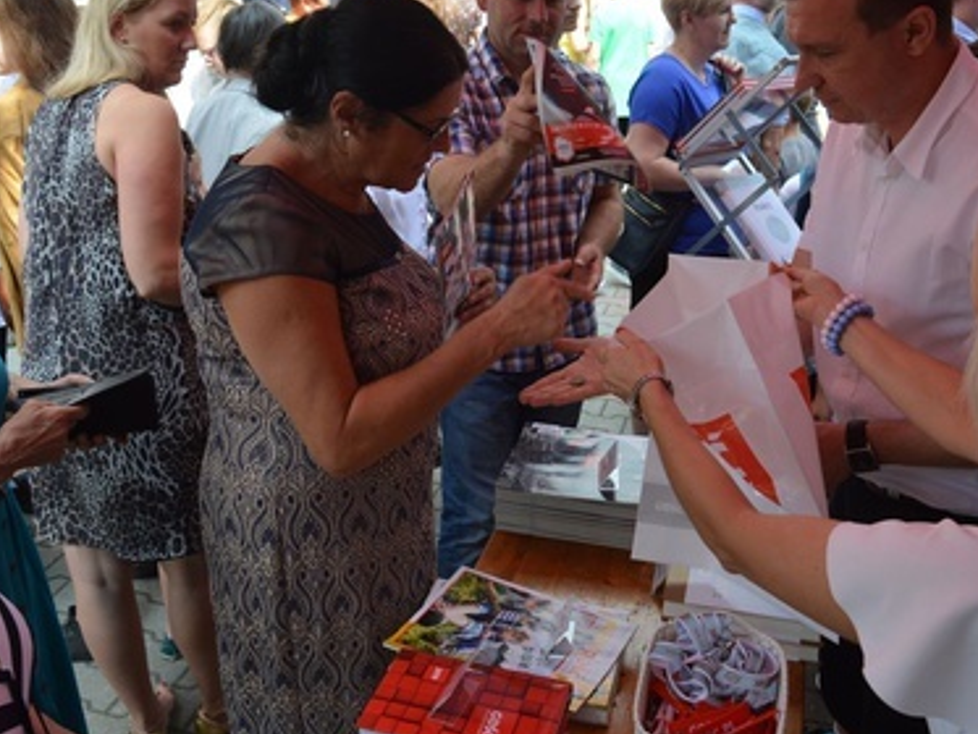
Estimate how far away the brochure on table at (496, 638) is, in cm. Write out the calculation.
Opposite edges: (423, 603), (615, 668)
Real span ≈ 31.9 cm
Span in the image = √((615 - 423)² + (668 - 603)²) = 203 px
Focal length ≈ 1060 px
Distance = focal length · real span / span in the image = 1060 · 31.9 / 203 = 166.6 cm
